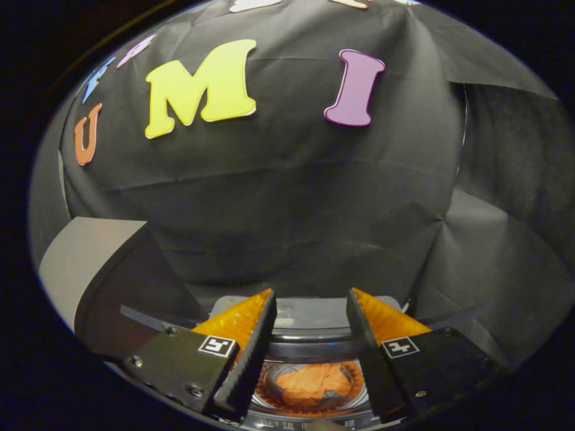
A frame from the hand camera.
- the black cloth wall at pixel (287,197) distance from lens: 47 centimeters.
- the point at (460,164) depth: 32 centimeters.
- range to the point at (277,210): 49 centimeters.
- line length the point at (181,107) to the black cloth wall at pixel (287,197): 38 centimeters.
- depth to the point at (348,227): 49 centimeters.
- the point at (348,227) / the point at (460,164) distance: 37 centimeters.
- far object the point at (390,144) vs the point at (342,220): The point at (342,220).
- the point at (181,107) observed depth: 33 centimeters.
